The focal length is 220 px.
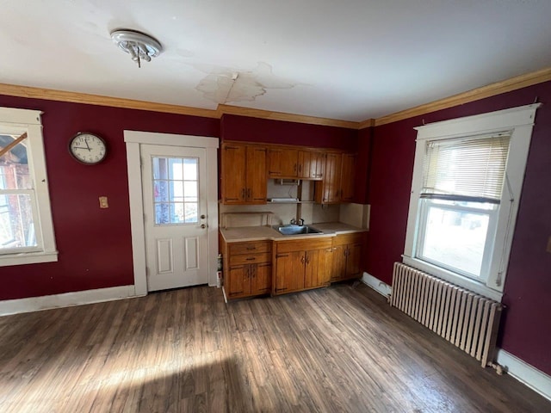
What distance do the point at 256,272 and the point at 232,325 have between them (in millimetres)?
683

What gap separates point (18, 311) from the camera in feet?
8.20

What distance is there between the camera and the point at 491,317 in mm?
1900

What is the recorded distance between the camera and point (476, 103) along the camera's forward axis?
2.10 m

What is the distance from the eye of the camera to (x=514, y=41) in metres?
1.34

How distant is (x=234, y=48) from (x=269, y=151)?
1568 mm

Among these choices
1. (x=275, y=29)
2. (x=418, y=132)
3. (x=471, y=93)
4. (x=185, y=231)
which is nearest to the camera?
(x=275, y=29)

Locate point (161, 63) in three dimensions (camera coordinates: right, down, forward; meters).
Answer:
(-0.87, -1.10, 1.72)

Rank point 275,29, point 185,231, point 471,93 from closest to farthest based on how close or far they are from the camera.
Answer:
point 275,29, point 471,93, point 185,231

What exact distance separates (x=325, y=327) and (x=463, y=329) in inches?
50.0

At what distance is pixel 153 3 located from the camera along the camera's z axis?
111 centimetres

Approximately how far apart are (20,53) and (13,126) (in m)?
1.14

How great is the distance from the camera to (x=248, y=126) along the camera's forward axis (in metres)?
2.89

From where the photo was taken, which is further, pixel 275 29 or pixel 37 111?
pixel 37 111

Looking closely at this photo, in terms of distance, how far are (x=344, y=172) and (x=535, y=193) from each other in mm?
2028

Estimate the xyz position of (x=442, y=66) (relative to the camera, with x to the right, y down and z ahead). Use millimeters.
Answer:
(1243, -1044, 1671)

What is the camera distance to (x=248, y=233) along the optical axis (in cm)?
300

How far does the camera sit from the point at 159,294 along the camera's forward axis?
3.03 meters

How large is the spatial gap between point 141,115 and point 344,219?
3.33 meters

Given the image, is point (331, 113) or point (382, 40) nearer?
point (382, 40)

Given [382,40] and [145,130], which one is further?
[145,130]

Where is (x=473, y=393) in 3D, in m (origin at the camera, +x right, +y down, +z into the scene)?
(1.51, 1.43, 1.71)

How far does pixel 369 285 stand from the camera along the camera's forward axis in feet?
11.1
